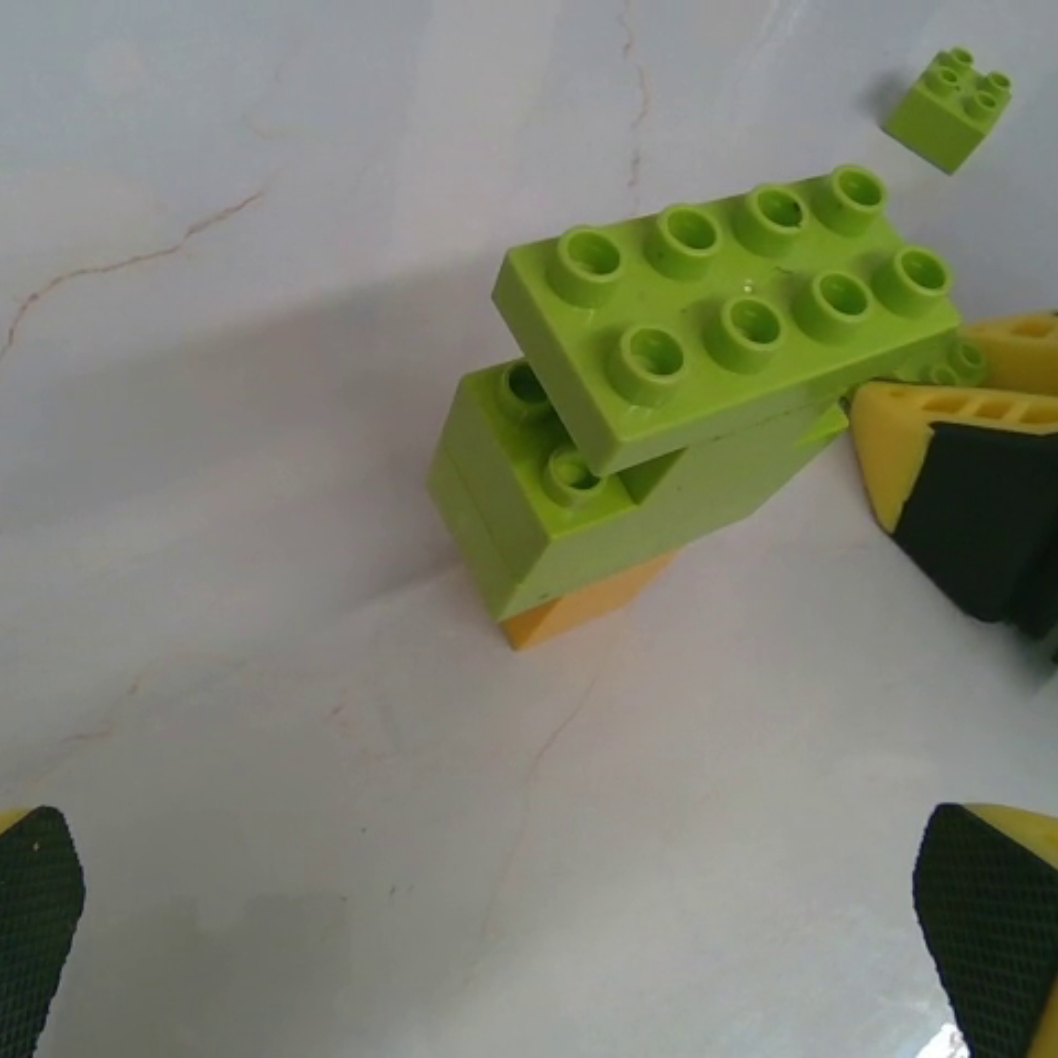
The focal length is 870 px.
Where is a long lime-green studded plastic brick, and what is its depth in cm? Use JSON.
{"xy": [684, 325], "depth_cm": 11.4}
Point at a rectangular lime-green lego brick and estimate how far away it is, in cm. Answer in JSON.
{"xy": [948, 111], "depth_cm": 30.2}
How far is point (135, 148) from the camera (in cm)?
24.0
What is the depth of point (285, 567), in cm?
19.7
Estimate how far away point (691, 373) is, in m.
0.111
